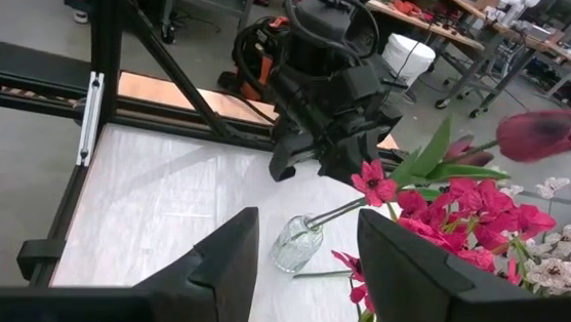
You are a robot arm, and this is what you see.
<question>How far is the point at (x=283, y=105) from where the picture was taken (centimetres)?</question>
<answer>It's roughly 40.5 centimetres from the lens.</answer>
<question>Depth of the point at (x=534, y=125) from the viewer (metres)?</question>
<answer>Approximately 0.214 metres.</answer>
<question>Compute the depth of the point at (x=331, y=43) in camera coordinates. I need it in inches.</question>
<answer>I'd estimate 13.9 inches.</answer>
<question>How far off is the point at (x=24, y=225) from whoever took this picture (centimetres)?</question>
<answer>Around 122.2 centimetres.</answer>
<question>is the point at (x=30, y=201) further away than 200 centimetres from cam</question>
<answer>no</answer>
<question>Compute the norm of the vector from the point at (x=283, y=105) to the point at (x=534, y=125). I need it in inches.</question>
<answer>approx 10.1 inches</answer>
